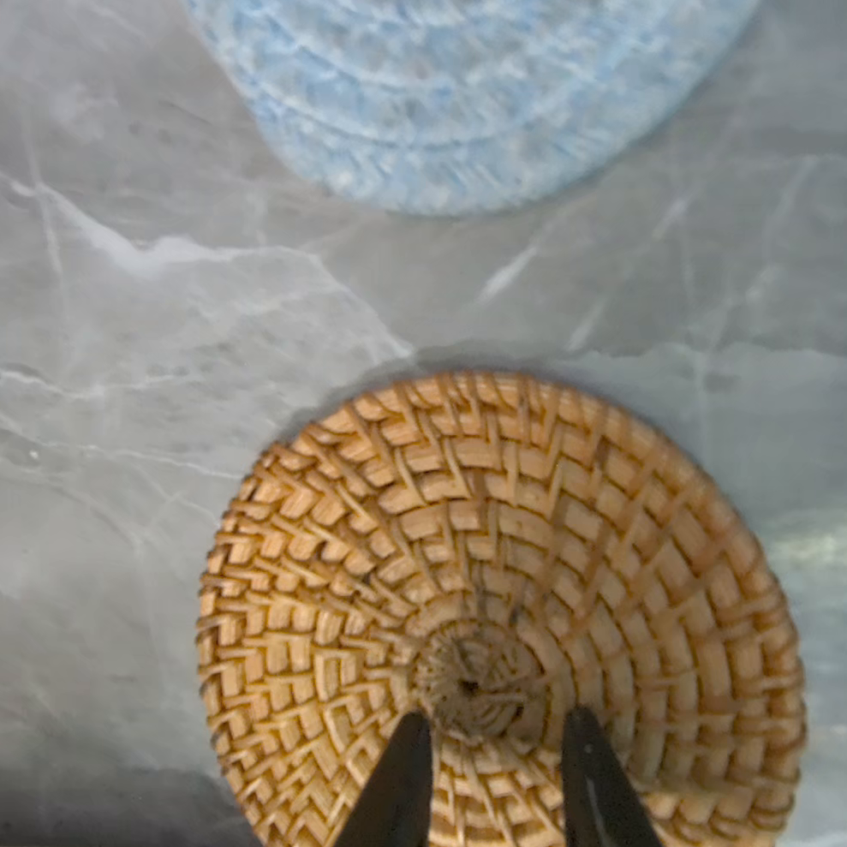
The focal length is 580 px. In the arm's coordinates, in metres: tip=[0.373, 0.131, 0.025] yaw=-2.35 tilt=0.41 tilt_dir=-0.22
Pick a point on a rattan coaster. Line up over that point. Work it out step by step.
Rattan coaster: at (495, 537)
Spot straight below the gripper: (495, 721)
Offset right in the image ≈ 0.000 m
Offset up in the image ≈ 0.031 m
Image right, in the arm's axes = (cos(yaw), sin(yaw)) = (cos(-2.35), sin(-2.35)) = (-0.703, -0.711)
Image up, in the arm's axes = (-sin(yaw), cos(yaw)) = (0.711, -0.703)
Move = offset right * image right + offset up * image up = 0.000 * (-0.703, -0.711) + 0.031 * (0.711, -0.703) = (0.022, -0.022) m
New position = tip + move = (0.373, 0.131) + (0.022, -0.022) = (0.395, 0.109) m
Length of the move = sqrt(0.022^2 + (-0.022)^2) = 0.031 m
Lined up before moving (within 0.02 m)? 0.031 >= 0.02, so no
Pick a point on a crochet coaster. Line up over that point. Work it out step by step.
Crochet coaster: at (474, 49)
Spot straight below the gripper: (495, 721)
Offset right in the image ≈ -0.003 m
Offset up in the image ≈ 0.103 m
Image right, in the arm's axes = (cos(yaw), sin(yaw)) = (cos(-2.35), sin(-2.35)) = (-0.703, -0.711)
Image up, in the arm's axes = (-sin(yaw), cos(yaw)) = (0.711, -0.703)
Move = offset right * image right + offset up * image up = -0.003 * (-0.703, -0.711) + 0.103 * (0.711, -0.703) = (0.075, -0.070) m
New position = tip + move = (0.373, 0.131) + (0.075, -0.070) = (0.448, 0.061) m
Length of the move = sqrt(0.075^2 + (-0.070)^2) = 0.103 m
Lined up before moving (within 0.02 m)? 0.103 >= 0.02, so no
